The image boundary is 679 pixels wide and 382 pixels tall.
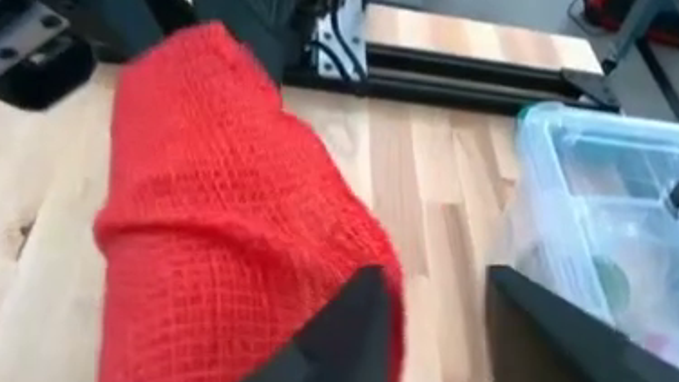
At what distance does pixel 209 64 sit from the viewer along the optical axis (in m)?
0.120

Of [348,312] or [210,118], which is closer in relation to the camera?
[348,312]

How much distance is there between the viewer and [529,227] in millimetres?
413

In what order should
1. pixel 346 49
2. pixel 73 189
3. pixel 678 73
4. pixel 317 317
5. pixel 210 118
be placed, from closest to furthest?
pixel 317 317 < pixel 210 118 < pixel 73 189 < pixel 346 49 < pixel 678 73

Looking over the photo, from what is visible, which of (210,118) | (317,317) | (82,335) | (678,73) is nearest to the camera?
(317,317)

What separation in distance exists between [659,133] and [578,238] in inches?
5.23

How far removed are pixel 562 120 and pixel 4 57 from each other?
0.318 m

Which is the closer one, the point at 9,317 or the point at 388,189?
the point at 9,317

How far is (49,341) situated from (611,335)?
15.87 inches

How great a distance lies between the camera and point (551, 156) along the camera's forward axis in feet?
1.191

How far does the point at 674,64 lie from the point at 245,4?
2685 mm

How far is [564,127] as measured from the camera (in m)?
0.383

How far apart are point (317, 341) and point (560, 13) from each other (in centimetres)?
275.1

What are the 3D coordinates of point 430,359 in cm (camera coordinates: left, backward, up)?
(-6.8, -42.8, -12.5)

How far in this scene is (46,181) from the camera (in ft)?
1.587

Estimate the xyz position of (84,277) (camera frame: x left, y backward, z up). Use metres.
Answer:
(0.183, -0.433, -0.063)

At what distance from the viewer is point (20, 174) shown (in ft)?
1.591

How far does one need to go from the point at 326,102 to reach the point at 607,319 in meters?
0.392

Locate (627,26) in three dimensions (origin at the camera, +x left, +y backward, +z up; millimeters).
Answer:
(-1048, -2047, 600)

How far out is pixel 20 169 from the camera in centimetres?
48.9

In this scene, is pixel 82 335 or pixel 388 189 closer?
pixel 82 335

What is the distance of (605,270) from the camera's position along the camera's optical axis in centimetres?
33.8

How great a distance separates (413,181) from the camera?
549mm
